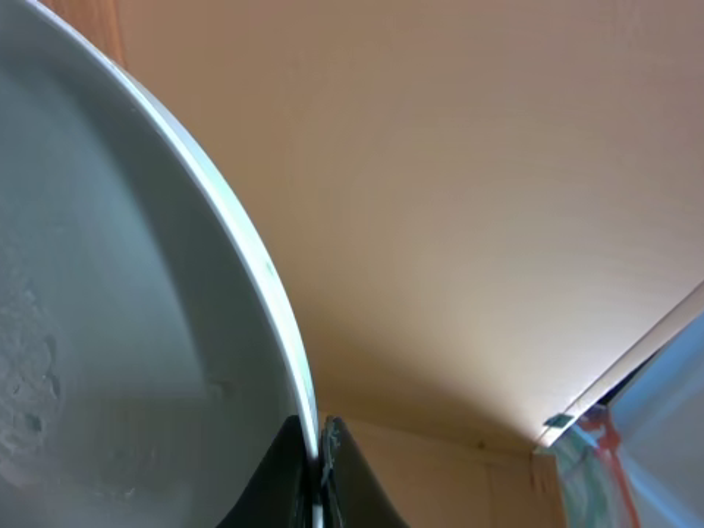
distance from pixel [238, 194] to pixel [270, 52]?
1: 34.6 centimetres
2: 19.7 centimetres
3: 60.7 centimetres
2
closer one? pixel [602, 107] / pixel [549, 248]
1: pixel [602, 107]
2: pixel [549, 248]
1
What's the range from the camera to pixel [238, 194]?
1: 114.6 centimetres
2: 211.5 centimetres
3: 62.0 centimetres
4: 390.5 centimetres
3
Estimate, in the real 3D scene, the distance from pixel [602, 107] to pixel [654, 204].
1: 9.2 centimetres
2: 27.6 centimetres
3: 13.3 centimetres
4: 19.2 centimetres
3
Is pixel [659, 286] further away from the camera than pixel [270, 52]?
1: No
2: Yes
2
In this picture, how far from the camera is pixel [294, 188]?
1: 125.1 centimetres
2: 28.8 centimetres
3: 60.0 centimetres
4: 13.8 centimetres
3
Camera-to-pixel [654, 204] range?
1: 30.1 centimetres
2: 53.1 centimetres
2
